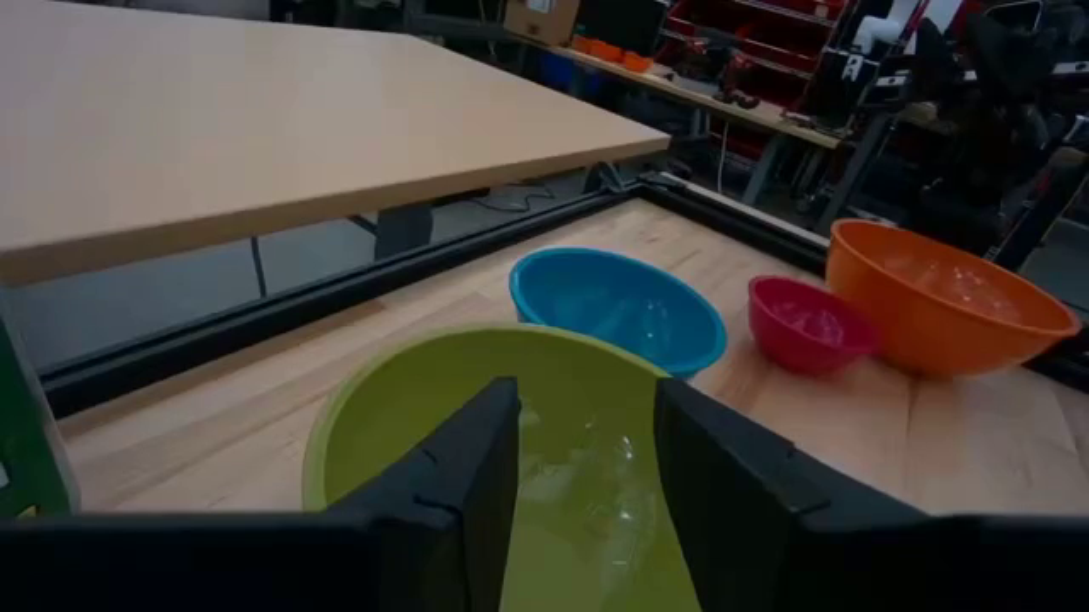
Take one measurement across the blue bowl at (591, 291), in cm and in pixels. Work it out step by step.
Physical size ≈ 15.1 cm
Opposite edges: (514, 267), (726, 343)
Size in the image = √((726 − 514)² + (343 − 267)²) = 225 px
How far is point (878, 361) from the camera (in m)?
0.54
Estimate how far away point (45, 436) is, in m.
0.19
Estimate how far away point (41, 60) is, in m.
0.58
